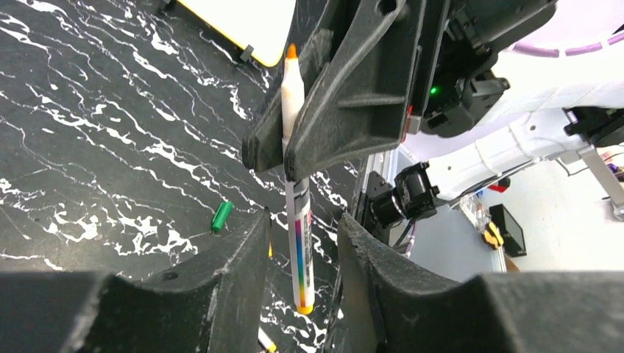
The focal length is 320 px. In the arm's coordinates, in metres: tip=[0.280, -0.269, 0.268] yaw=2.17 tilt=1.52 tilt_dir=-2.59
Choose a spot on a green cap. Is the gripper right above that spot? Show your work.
Green cap: pixel (222, 216)
Going straight down, the gripper lands at: (143, 317)
Offset right in the picture ~ 0.057 m
Offset up in the picture ~ 0.127 m
Picture right, in the arm's axes = (cos(yaw), sin(yaw)) = (cos(2.17), sin(2.17)) = (-0.564, 0.826)
Picture up, in the arm's axes = (-sin(yaw), cos(yaw)) = (-0.826, -0.564)
Move = offset right * picture right + offset up * picture up = 0.057 * (-0.564, 0.826) + 0.127 * (-0.826, -0.564) = (-0.137, -0.025) m
Goal = tip + move = (0.280, -0.269) + (-0.137, -0.025) = (0.143, -0.294) m
Length of the move = sqrt((-0.137)**2 + (-0.025)**2) = 0.139 m
Lined up (within 0.02 m)? 0.139 >= 0.02, so no
